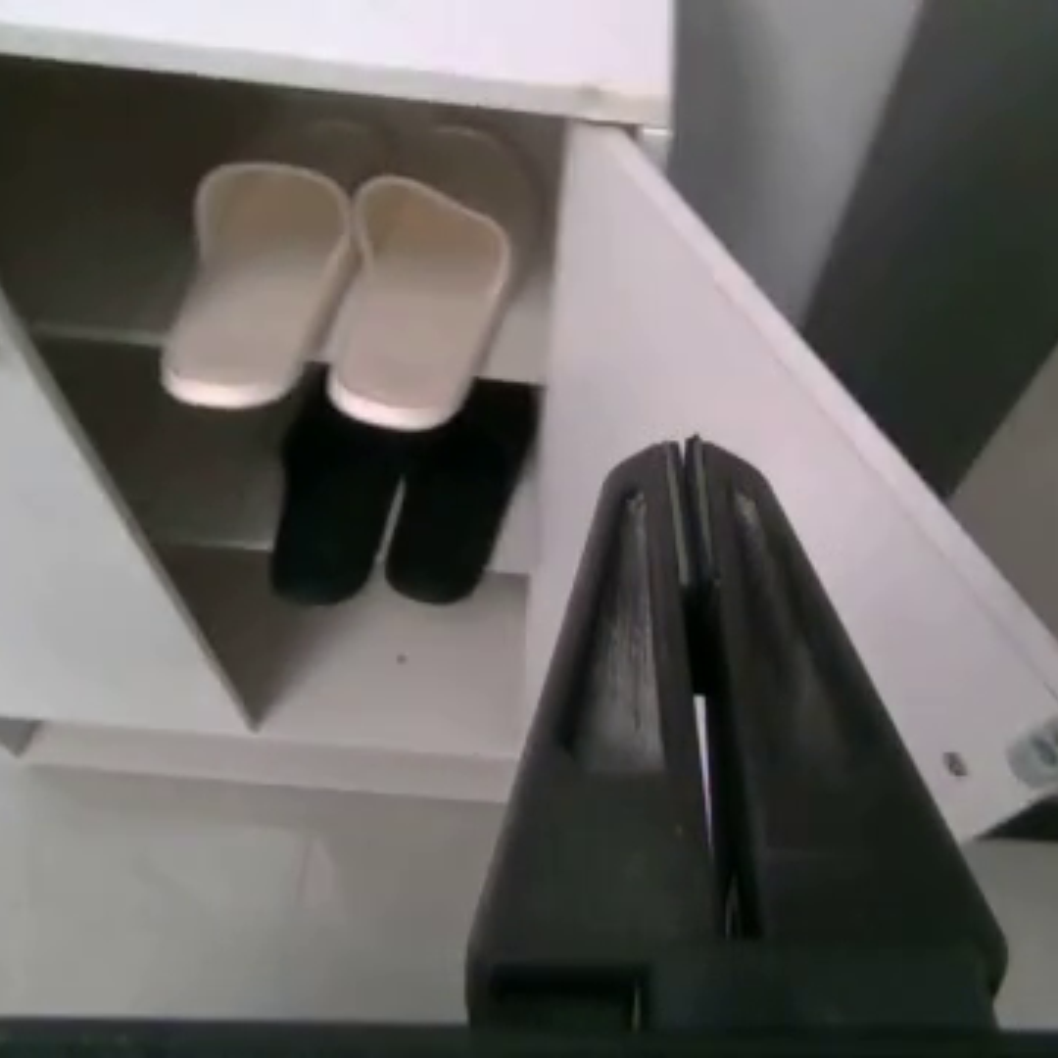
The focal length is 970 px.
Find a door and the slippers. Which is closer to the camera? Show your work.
Door: pixel (944, 589), depth ≈ 26.3 cm
Slippers: pixel (418, 310), depth ≈ 57.9 cm
Depths: 26.3 < 57.9
Closer to the camera: door
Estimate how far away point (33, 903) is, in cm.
98.9
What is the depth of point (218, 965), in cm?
98.1
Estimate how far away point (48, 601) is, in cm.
71.1
